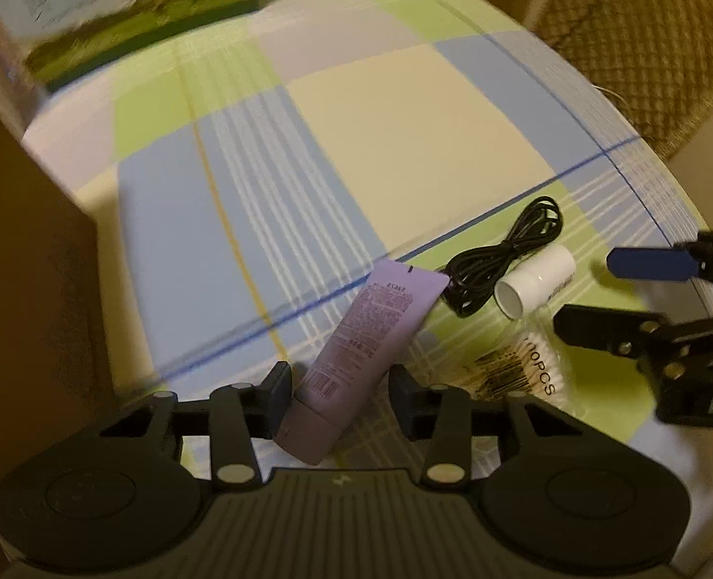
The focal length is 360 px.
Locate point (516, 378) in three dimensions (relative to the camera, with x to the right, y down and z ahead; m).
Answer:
(0.075, 0.042, 0.152)

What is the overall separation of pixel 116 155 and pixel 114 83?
122mm

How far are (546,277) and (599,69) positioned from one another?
70.9cm

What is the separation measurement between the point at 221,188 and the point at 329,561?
0.714 feet

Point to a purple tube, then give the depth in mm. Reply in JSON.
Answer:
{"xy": [375, 335], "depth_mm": 157}

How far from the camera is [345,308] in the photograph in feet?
0.62

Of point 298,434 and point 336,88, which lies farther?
point 336,88

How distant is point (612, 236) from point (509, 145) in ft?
0.34

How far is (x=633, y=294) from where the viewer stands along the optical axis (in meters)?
0.20

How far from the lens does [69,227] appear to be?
164 millimetres

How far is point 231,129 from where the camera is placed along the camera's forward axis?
0.753ft

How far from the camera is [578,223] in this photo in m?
0.21

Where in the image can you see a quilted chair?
[640, 51]

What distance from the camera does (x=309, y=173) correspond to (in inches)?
8.55

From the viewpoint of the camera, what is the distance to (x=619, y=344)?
0.349 feet

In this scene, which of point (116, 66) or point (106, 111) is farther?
point (116, 66)

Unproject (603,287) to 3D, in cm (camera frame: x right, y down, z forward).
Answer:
(16.5, -0.1, 19.7)

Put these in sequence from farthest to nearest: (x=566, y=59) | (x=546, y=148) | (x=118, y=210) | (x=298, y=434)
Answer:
(x=566, y=59) → (x=546, y=148) → (x=118, y=210) → (x=298, y=434)

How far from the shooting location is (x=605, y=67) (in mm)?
499

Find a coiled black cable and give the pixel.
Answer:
(505, 263)

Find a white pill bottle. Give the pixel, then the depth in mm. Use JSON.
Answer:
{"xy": [536, 279], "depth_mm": 168}
